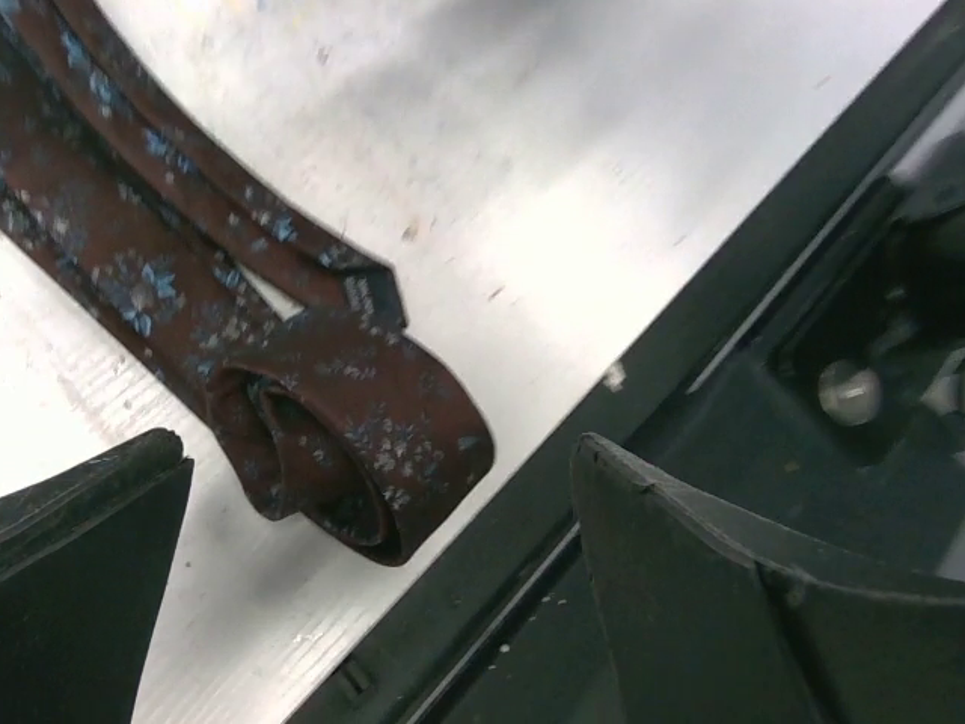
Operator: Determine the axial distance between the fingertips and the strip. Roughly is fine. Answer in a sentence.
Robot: The approach depth from the fingertips to the strip is about 13 cm.
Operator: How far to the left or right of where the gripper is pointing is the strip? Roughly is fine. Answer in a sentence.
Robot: Measured sideways from the fingers, the position of the strip is 13 cm to the left.
